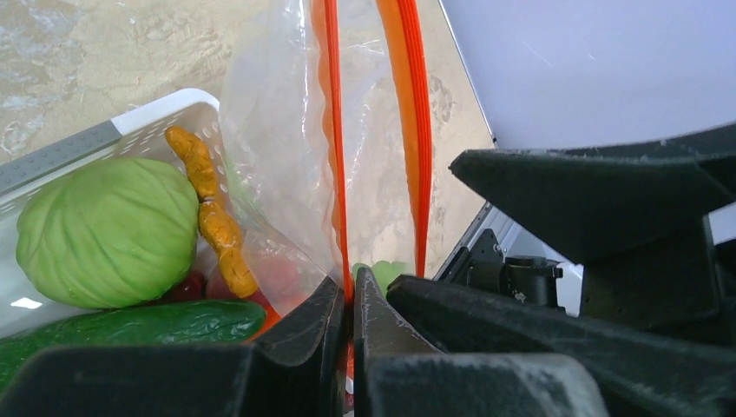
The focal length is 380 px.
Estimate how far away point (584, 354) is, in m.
0.082
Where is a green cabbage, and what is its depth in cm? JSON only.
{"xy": [106, 251], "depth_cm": 20.0}
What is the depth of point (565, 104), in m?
0.643
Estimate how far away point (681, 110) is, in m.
0.552
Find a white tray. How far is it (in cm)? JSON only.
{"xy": [128, 136], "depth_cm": 22.1}
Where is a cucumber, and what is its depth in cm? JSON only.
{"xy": [206, 321], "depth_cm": 21.6}
